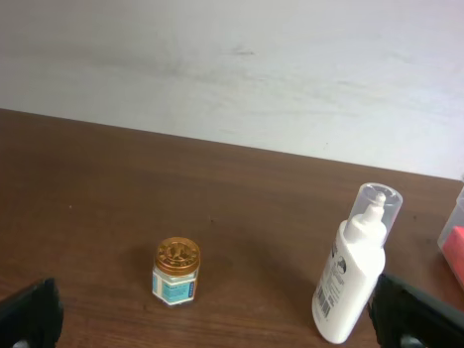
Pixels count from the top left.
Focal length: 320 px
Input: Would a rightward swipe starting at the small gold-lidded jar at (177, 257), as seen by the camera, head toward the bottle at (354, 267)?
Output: yes
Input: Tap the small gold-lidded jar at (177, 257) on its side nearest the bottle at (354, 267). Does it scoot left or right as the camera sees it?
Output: left
